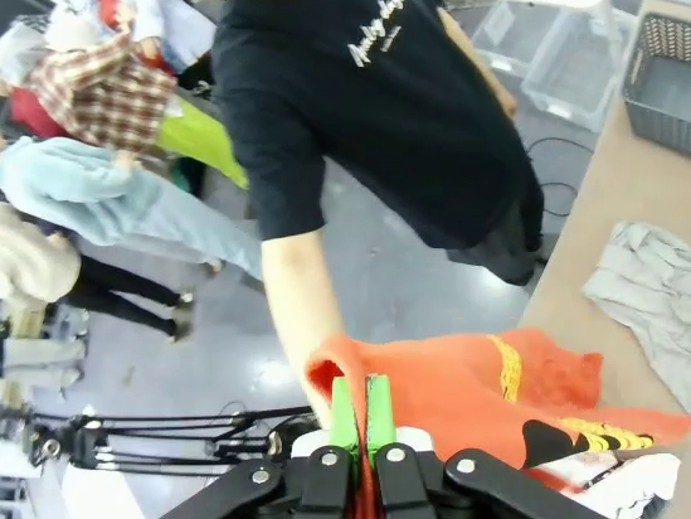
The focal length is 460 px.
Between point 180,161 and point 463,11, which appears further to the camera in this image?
point 180,161

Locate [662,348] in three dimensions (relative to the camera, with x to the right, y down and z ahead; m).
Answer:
(0.505, 0.143, 0.592)

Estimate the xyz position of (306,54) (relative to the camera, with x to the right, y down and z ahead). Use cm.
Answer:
(-5.1, -25.9, 53.7)

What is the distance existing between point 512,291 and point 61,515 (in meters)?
4.81

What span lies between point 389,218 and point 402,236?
0.12 meters

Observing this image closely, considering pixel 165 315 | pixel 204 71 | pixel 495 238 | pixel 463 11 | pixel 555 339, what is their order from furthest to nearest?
pixel 165 315, pixel 463 11, pixel 204 71, pixel 495 238, pixel 555 339

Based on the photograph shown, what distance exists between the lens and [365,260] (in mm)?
2103

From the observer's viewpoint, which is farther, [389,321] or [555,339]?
[389,321]

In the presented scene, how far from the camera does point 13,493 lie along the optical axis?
411.6 cm

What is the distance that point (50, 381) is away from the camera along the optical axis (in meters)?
3.46

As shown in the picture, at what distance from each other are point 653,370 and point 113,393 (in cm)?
362.6

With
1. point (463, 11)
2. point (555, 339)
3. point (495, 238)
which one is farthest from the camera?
point (463, 11)

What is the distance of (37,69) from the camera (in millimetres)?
1414

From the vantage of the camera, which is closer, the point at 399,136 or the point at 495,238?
the point at 399,136

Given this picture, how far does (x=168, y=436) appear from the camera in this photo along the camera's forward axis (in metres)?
1.09

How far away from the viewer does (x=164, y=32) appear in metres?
1.56

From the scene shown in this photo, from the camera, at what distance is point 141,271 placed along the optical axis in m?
3.37

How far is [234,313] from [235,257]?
55.7 centimetres

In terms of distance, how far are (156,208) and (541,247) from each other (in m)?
1.49

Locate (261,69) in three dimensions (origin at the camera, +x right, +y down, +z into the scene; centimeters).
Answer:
(-10.7, -23.7, 53.0)

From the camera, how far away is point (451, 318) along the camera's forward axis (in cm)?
177.6

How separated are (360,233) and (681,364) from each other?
1682mm

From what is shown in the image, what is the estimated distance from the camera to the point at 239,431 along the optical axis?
4.438 ft
